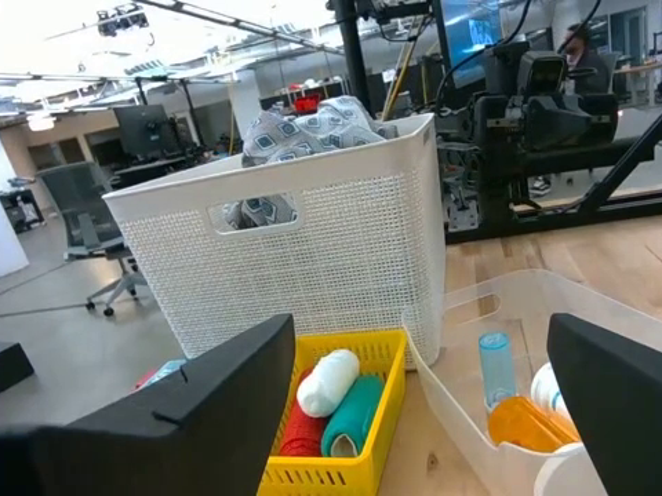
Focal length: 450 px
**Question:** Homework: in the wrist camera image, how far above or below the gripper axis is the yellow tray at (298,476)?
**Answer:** Down by 0.17 meters.

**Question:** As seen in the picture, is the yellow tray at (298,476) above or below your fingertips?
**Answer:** Below.

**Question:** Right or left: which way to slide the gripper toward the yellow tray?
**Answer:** Left.

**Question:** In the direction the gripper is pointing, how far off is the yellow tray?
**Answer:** 0.12 meters.

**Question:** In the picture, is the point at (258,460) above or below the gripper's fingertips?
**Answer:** Below.

